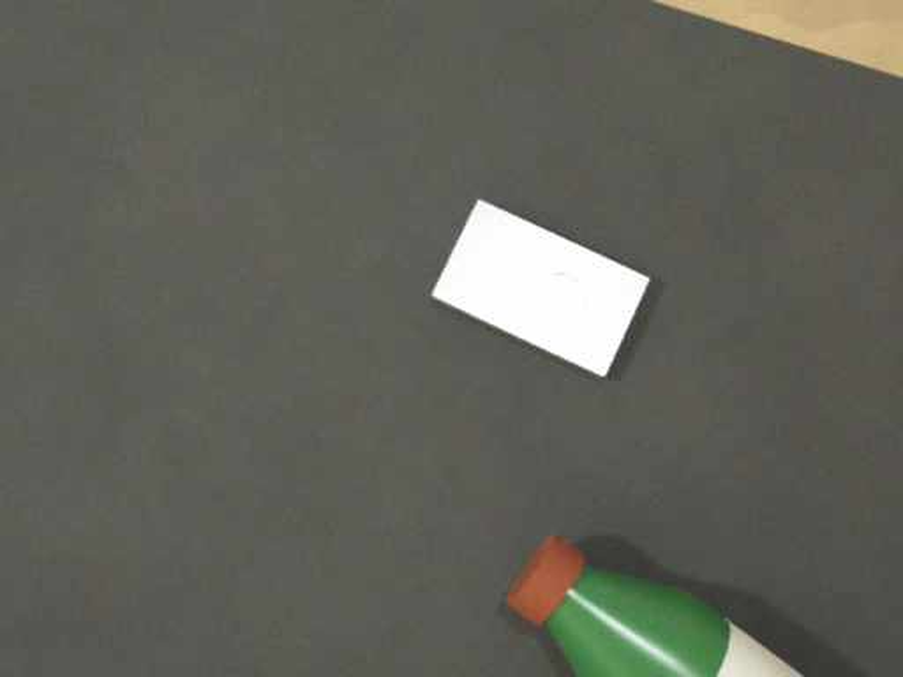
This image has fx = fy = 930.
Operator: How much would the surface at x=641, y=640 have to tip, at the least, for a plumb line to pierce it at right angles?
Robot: about 25°
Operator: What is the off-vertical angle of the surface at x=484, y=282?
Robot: about 90°
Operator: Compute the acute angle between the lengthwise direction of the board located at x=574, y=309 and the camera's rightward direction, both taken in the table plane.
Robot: about 26°
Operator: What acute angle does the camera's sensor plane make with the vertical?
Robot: about 83°
